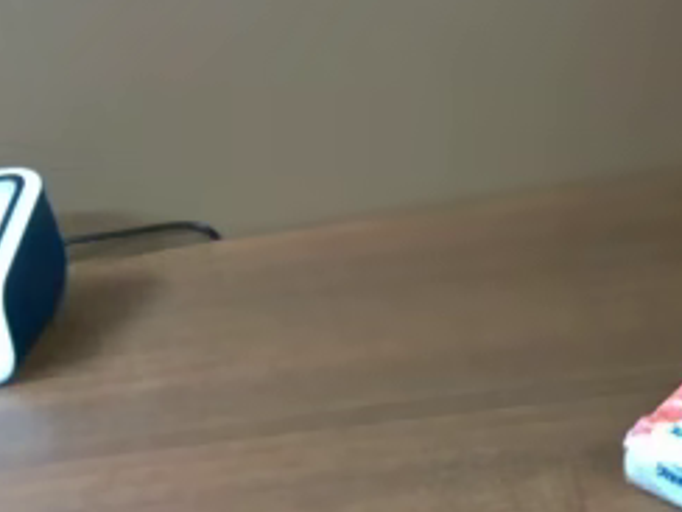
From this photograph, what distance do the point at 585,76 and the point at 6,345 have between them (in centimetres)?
40.0

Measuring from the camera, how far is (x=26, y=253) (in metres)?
0.540

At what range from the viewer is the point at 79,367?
0.531m

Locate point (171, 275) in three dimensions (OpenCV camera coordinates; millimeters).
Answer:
(-112, 13, 618)

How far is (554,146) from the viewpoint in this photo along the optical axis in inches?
24.68

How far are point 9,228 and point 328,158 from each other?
0.700 feet

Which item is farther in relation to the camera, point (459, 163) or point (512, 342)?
point (459, 163)

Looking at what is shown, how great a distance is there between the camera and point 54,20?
59.7cm

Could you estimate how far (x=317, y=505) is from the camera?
1.273ft

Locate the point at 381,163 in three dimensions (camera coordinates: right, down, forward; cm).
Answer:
(3.0, -6.5, 63.7)

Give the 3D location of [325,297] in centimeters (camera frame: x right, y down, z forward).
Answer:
(-0.8, 2.5, 55.1)

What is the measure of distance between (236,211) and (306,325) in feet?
0.515

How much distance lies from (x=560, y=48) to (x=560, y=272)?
16.4 cm

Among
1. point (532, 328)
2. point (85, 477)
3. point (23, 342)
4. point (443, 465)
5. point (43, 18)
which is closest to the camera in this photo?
point (443, 465)

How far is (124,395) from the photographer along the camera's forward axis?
494 millimetres

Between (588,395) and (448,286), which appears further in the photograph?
(448,286)

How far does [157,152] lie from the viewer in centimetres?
63.7

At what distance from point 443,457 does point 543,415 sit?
0.171ft

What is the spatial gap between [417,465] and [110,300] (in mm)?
277

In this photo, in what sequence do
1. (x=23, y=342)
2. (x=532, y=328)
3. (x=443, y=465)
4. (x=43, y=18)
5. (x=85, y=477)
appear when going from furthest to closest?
(x=43, y=18) > (x=23, y=342) > (x=532, y=328) > (x=85, y=477) > (x=443, y=465)

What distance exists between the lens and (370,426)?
0.431 metres

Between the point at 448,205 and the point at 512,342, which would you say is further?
the point at 448,205

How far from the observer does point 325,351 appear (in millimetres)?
498
